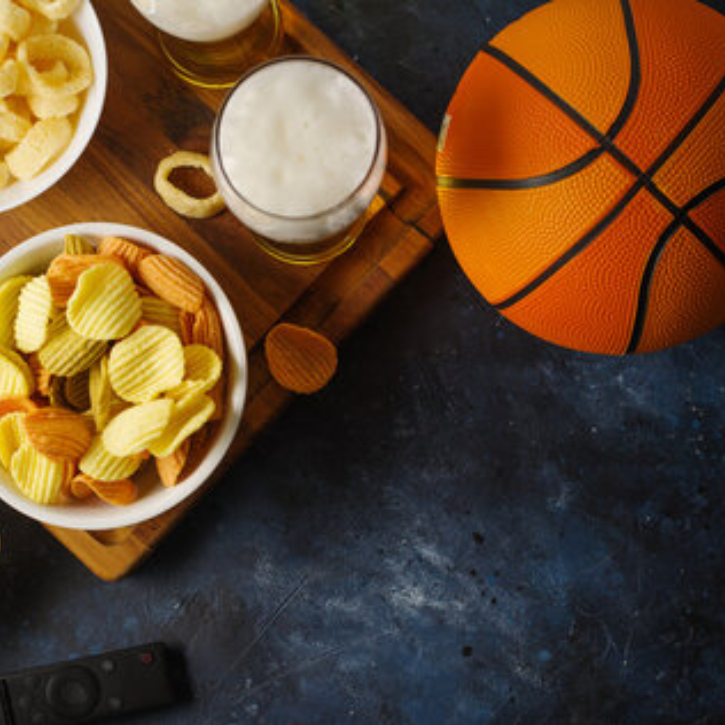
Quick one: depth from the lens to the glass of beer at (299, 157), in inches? About 25.6 inches
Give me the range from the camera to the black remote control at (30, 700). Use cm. About 73.9 centimeters
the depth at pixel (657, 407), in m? About 0.785 meters
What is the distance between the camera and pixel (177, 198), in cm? About 69.0 centimeters
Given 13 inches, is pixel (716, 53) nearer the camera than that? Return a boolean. False
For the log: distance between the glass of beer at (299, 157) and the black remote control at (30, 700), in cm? About 32.0 centimeters
